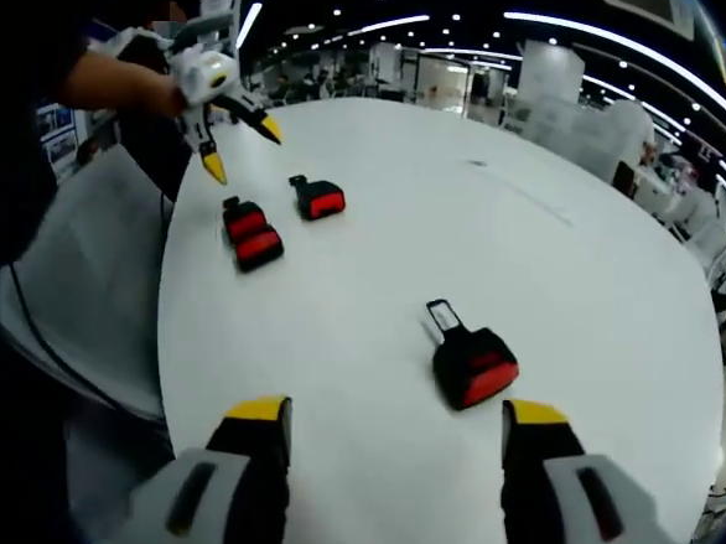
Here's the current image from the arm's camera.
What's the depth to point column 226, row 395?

Estimated at 15.9cm.

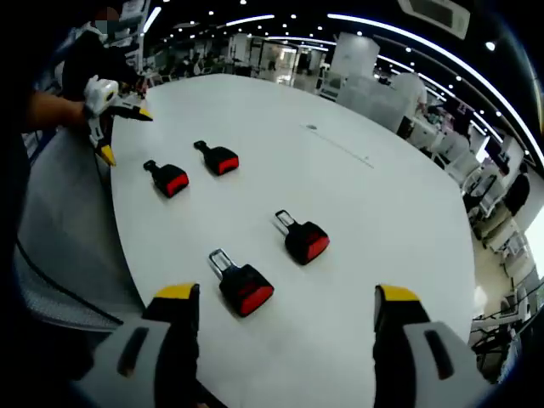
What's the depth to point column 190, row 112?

Estimated at 54.9cm.

